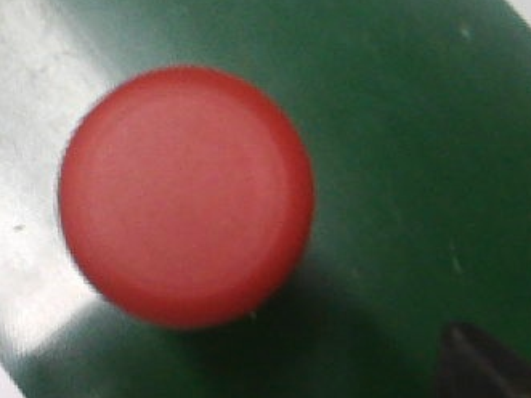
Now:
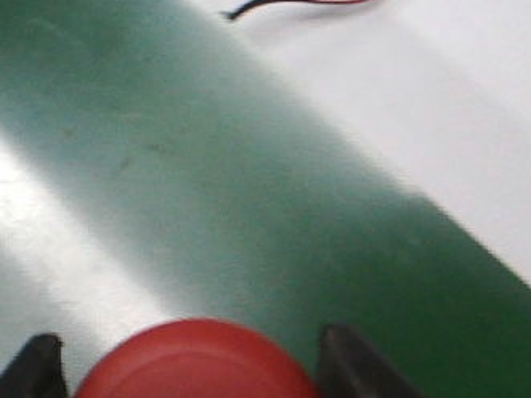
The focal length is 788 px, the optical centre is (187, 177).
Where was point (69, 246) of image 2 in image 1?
hidden
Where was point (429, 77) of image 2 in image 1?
out of view
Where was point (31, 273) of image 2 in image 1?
hidden
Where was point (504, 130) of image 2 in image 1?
out of view
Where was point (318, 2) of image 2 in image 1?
out of view
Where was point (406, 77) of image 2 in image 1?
out of view
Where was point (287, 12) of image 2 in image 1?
out of view
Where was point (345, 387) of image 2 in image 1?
on the gripper
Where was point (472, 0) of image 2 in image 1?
out of view
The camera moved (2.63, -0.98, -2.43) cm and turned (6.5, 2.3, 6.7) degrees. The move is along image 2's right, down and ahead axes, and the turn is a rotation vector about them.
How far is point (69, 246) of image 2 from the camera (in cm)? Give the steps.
Same point in image 1: hidden, so can't triangulate
Depth by eye: about 22.0 cm
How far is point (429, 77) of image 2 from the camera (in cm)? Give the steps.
Same point in image 1: out of view, so can't triangulate
Depth by eye: about 30.7 cm
